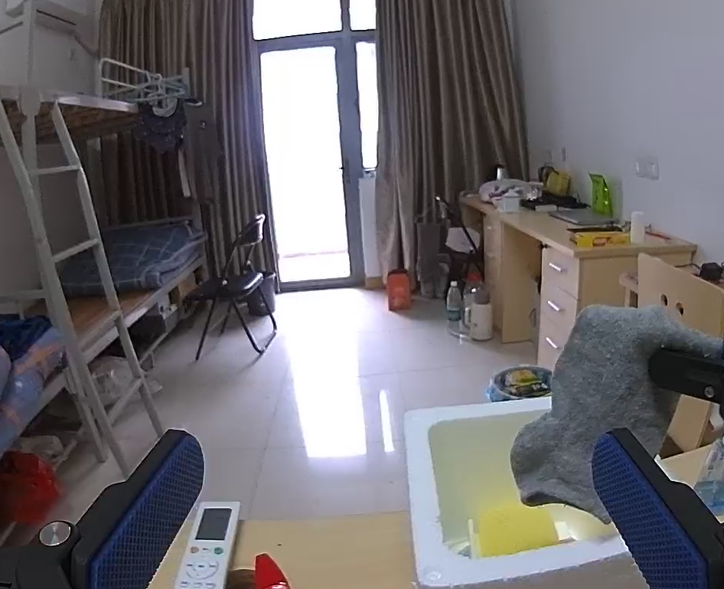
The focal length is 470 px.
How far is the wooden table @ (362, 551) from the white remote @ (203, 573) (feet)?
about 0.5 feet
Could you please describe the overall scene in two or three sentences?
The photo shows a tiled room with a metal-framed bunk bed on the left, a light wooden desk along the right wall, and a bright glass door between brown curtains. A black folding chair stands near the bed. In the foreground, two blue gripper pads are visible above a work surface.
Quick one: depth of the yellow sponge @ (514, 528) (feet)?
about 1.2 feet
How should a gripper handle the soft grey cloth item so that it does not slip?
Grip a thick fold firmly.
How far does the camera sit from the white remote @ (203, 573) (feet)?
about 1.2 feet
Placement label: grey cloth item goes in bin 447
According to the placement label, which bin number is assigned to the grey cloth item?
Bin 447
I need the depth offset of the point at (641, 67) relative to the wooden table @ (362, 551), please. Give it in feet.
about 4.2 feet
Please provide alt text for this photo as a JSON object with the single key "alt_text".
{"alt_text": "A dormitory room with a bunk bed, a desk and a bright glass door, seen from behind a gripper's blue pads."}
